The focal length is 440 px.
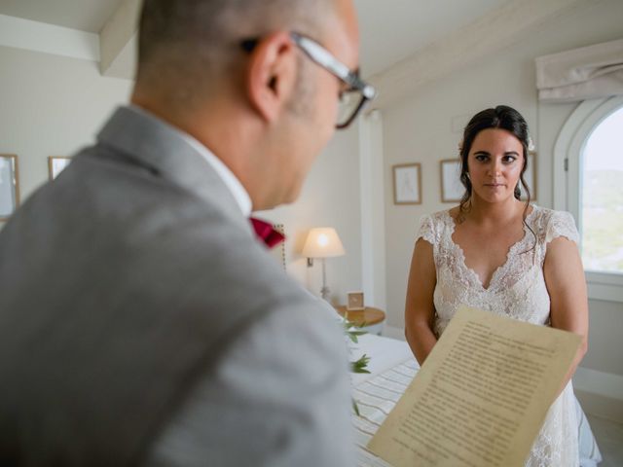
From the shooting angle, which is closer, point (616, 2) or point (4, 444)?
point (4, 444)

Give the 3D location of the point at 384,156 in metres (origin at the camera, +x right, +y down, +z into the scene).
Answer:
(0.76, -0.81, 4.62)

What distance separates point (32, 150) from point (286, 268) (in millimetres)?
2420

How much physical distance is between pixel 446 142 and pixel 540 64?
986mm

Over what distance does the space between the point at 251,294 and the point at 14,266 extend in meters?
0.26

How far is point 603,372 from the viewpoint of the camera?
3.34 metres

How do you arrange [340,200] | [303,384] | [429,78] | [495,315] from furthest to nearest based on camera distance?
[340,200] > [429,78] > [495,315] > [303,384]

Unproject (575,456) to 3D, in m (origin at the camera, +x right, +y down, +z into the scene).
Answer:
(0.88, 0.75, 1.48)

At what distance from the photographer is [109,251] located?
1.14ft

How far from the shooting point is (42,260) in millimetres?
384

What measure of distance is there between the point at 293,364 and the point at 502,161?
4.81ft

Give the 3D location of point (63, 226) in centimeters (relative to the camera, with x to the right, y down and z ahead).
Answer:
(-22, -1, 39)

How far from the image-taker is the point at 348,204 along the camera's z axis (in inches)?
179

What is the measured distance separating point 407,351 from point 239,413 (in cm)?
255

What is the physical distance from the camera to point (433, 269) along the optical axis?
1.61 metres

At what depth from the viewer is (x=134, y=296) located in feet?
1.06

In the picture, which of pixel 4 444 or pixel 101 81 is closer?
pixel 4 444

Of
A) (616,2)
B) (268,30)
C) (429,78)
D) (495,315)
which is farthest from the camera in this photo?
(429,78)

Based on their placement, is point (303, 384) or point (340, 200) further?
point (340, 200)

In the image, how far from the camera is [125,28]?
273 centimetres

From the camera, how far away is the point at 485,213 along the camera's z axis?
5.35 ft

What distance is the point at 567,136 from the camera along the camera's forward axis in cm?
338

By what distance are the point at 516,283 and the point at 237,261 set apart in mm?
1356
